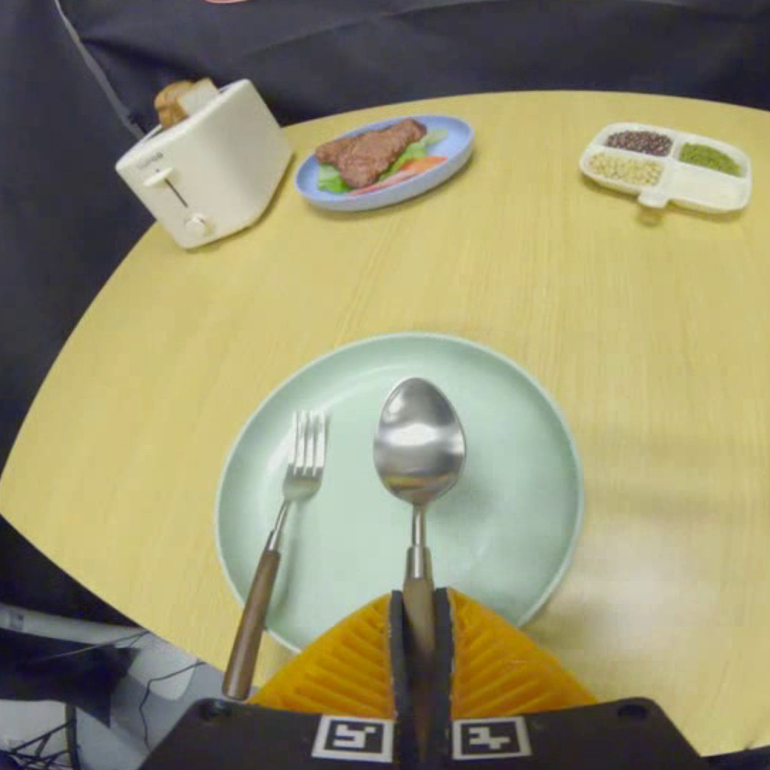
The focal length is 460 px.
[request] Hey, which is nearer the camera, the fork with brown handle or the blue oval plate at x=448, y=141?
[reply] The fork with brown handle
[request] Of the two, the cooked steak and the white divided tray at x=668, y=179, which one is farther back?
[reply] The cooked steak
